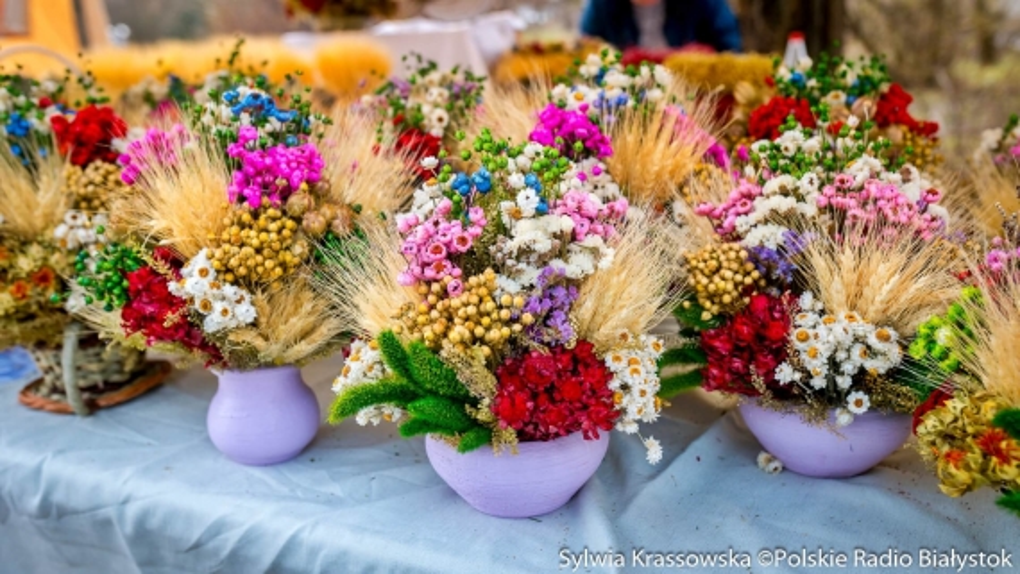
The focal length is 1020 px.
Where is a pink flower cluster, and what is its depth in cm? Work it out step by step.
Position in the image: (883, 204)
Endpoints: (822, 192), (943, 220)
Size in pixels = √((943 − 822)² + (220 − 192)²) = 124 px
True size ≈ 10.4 cm
Depth = focal length × true size ÷ size in pixels = 1020 × 10.4 ÷ 124 = 85.5 cm
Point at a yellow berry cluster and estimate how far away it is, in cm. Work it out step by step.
Position in the image: (466, 315)
Endpoints: (398, 317), (534, 317)
Size in pixels = 534 − 398 = 136 px
True size ≈ 10.0 cm
Depth = focal length × true size ÷ size in pixels = 1020 × 10.0 ÷ 136 = 75.0 cm
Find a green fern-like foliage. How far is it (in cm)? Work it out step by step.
Position in the image: (416, 394)
Endpoints: (351, 387), (491, 431)
Size in pixels = √((491 − 351)² + (431 − 387)²) = 147 px
True size ≈ 11.0 cm
Depth = focal length × true size ÷ size in pixels = 1020 × 11.0 ÷ 147 = 76.3 cm
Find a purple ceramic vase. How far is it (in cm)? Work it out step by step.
Position in the image: (519, 474)
Endpoints: (442, 478), (596, 467)
Size in pixels = √((596 − 442)² + (478 − 467)²) = 154 px
True size ≈ 12.2 cm
Depth = focal length × true size ÷ size in pixels = 1020 × 12.2 ÷ 154 = 80.8 cm
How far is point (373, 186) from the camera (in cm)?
93.1
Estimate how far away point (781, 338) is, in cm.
81.4
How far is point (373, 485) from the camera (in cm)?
89.4
